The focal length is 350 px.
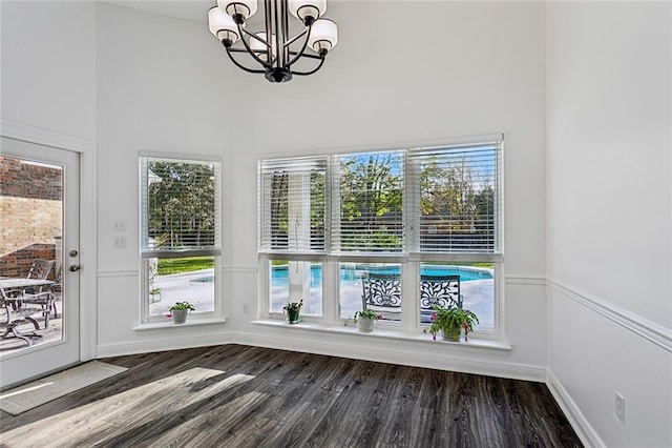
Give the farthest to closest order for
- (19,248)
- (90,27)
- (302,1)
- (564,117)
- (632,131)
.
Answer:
1. (90,27)
2. (19,248)
3. (564,117)
4. (302,1)
5. (632,131)

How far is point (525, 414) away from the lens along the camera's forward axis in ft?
8.05

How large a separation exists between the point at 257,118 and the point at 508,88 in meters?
2.54

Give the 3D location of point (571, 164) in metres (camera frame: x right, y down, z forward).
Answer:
(1.59, -0.40, 2.38)

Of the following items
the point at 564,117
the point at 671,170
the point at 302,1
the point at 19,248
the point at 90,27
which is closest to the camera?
the point at 671,170

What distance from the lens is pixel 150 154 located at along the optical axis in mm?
3701

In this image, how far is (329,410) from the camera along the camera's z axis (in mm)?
2537

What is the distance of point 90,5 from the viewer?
11.4 ft

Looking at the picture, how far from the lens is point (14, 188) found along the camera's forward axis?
9.62 ft

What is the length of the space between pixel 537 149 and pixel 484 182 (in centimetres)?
48

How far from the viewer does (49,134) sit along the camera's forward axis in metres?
3.13

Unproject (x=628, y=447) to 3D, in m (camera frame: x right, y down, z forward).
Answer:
(1.38, 1.05, 1.66)

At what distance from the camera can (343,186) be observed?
3676 millimetres

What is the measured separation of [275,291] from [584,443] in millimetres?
2912

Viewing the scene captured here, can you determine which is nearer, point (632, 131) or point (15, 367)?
point (632, 131)

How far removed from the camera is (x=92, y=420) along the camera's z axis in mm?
2391

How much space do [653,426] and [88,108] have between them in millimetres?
4694

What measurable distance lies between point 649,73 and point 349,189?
2.48m

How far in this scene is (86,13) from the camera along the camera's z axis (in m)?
3.44

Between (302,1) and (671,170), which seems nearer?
(671,170)

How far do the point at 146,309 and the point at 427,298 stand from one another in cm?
294

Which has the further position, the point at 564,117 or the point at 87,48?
the point at 87,48

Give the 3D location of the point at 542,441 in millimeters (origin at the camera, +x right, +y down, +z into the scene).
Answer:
(1265, 1329, 2160)
